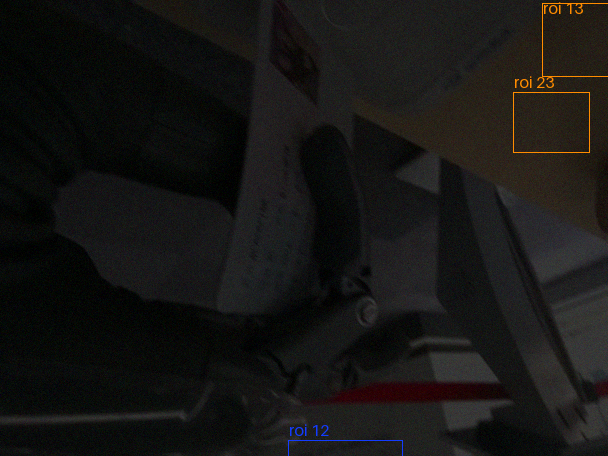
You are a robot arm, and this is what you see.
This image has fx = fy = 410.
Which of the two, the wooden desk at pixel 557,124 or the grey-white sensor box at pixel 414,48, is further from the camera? The wooden desk.
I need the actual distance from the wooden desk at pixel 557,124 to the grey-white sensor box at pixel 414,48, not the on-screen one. 0.15 m.
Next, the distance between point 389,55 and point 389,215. 1.68 m.
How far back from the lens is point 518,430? 0.99 m.
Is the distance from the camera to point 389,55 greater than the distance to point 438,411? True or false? False.
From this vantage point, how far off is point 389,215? 1.81 m.
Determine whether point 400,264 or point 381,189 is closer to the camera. Point 381,189.
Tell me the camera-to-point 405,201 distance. 1.72 m.
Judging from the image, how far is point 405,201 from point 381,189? 0.16 m.
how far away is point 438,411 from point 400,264 1.23 m.
